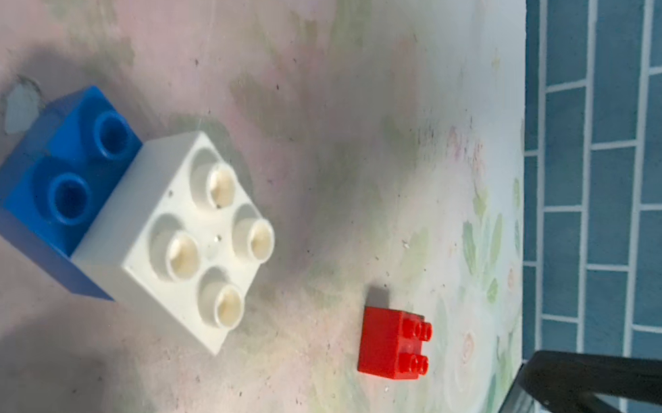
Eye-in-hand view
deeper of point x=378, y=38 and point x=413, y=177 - Point x=413, y=177
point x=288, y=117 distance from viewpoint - 18 cm
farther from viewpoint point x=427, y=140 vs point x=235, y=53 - Point x=427, y=140
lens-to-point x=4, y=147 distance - 8 cm
